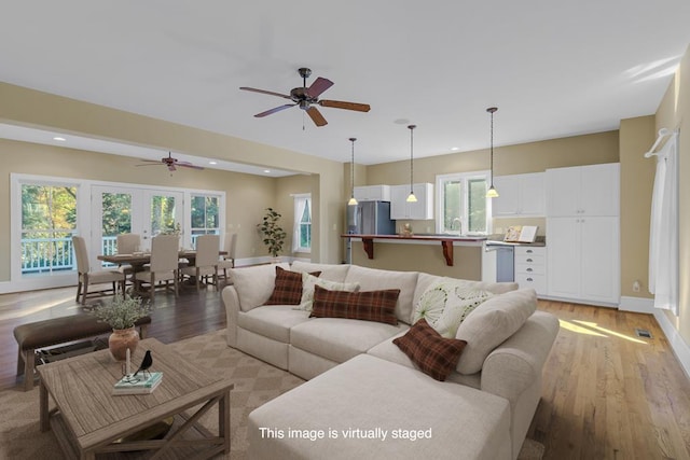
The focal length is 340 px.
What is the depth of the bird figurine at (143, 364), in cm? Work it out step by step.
Opposite edges: (149, 349), (135, 376)
Physical size ≈ 16.0 cm
Size in pixels = √((149 − 135)² + (376 − 349)²) = 30 px
Distance from the camera = focal length × physical size ÷ size in pixels = 340 × 16.0 ÷ 30 = 181.3 cm
